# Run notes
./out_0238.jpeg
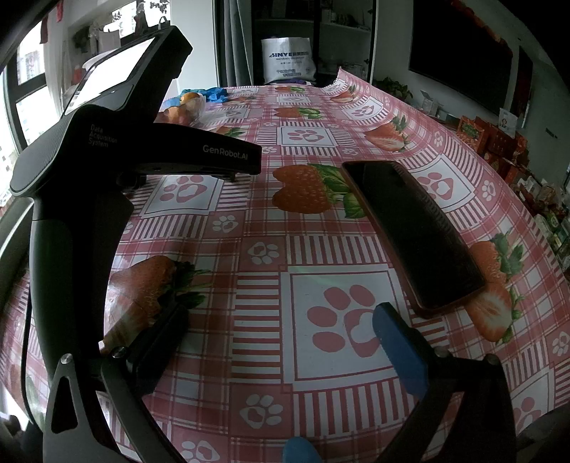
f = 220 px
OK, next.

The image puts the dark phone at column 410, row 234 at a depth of 13.8 cm.
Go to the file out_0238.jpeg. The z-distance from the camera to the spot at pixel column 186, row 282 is 12.6 cm.
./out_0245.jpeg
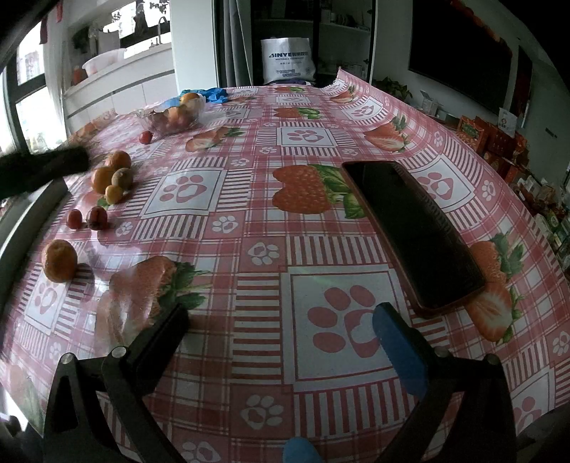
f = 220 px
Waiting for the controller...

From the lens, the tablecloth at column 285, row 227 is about 15.6 cm away.
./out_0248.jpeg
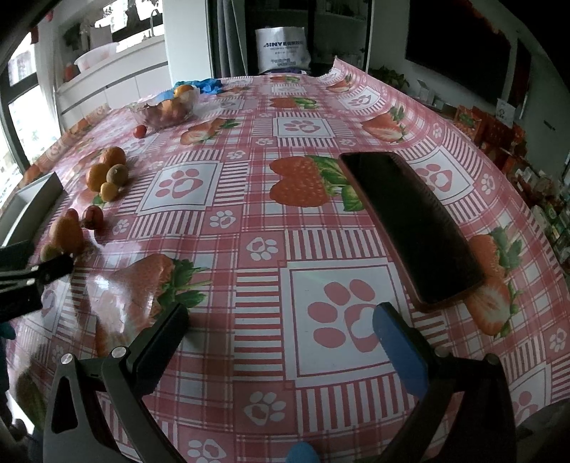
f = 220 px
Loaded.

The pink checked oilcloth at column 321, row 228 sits 15.0 cm from the camera.
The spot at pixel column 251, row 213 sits 15.9 cm from the camera.
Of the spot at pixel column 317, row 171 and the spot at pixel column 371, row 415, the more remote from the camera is the spot at pixel column 317, row 171.
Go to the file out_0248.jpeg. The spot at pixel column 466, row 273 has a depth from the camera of 11.1 cm.
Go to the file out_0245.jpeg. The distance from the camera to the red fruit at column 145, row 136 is 27.6 cm.
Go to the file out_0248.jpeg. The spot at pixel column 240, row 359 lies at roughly 9.8 cm from the camera.
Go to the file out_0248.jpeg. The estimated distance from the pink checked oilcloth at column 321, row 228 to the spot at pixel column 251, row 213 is 5.2 cm.
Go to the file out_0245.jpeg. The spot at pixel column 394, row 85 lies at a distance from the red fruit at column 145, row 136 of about 212.0 cm.
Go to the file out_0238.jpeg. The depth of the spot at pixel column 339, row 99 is 41.9 cm.
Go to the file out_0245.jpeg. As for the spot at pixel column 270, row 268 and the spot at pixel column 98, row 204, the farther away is the spot at pixel column 98, row 204.
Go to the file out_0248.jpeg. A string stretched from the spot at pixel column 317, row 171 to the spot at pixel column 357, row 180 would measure 4.0 cm.
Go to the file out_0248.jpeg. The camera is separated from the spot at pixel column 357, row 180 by 17.1 cm.
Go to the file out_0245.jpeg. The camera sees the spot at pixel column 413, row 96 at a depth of 147.0 cm.
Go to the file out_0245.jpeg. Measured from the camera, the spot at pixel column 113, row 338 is 9.6 cm away.
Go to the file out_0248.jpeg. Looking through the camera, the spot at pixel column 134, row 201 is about 17.4 cm away.
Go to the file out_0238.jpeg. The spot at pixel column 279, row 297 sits 12.1 cm from the camera.
